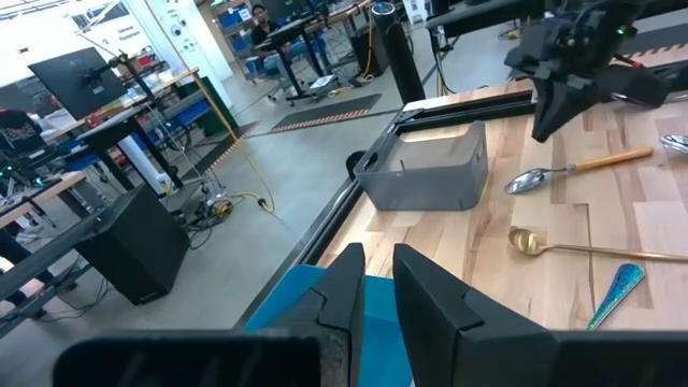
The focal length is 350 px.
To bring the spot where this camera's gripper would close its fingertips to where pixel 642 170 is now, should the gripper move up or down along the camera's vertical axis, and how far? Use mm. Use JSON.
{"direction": "up", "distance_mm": 53}

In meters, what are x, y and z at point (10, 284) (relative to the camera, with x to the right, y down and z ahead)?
(-1.983, 0.517, 2.032)

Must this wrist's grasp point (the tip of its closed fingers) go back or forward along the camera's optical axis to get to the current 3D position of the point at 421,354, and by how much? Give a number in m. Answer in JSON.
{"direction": "back", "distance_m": 0.032}

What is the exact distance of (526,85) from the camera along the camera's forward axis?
740 millimetres

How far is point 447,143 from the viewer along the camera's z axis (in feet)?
1.916

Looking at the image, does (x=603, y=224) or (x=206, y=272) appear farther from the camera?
(x=206, y=272)

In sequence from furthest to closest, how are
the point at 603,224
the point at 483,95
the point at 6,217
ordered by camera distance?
the point at 6,217
the point at 483,95
the point at 603,224

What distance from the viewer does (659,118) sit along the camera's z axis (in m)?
0.514

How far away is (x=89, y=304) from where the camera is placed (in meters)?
2.537

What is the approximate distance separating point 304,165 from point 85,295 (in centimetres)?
201.6

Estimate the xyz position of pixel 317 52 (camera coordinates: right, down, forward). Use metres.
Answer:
(-0.430, -2.106, 5.064)

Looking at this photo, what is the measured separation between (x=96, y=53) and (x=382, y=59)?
3.001m

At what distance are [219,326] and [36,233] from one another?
201.9 cm

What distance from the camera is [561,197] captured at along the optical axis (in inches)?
18.26

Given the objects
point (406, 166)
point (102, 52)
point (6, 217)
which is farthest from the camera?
point (102, 52)

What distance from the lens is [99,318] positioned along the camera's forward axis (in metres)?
2.341

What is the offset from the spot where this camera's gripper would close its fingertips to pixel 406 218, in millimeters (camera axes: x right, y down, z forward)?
(85, 16, 445)

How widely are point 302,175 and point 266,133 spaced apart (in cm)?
163.1

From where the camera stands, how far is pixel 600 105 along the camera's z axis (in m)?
0.600

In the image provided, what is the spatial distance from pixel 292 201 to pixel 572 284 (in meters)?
2.415

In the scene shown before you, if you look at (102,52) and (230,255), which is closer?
(230,255)

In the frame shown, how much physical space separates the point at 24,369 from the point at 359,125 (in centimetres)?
305.2

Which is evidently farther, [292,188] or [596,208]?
[292,188]

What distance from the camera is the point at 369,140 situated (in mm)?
3042

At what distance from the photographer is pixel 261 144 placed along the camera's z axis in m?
4.077

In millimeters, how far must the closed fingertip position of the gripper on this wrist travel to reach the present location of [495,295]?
327

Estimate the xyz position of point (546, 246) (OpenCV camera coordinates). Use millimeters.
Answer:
(234, 59, 406)
